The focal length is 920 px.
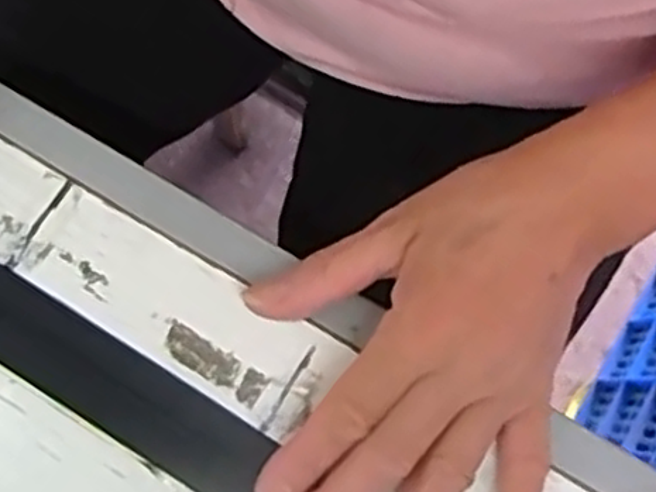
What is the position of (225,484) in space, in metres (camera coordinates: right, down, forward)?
(-0.049, 0.110, 0.439)

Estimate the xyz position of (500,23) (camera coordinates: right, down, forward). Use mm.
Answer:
(64, -84, 342)

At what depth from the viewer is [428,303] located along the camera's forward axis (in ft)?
1.072

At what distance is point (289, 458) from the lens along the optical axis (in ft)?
1.095

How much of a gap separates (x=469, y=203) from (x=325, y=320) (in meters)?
0.074

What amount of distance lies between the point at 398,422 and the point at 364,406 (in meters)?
0.013

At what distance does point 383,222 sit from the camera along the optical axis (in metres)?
0.352

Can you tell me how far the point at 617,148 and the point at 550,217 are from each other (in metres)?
0.036

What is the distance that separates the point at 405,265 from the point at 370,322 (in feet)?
0.119

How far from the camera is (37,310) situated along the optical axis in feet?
1.468

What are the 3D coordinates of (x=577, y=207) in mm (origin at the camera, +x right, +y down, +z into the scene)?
(91, -15, 340)

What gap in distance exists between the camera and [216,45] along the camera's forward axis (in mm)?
534

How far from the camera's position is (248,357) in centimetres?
35.3

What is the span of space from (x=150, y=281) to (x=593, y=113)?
18.1 centimetres

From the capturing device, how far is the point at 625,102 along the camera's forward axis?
1.140ft

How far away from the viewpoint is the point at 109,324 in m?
0.353

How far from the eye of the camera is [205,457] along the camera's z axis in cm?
44.3
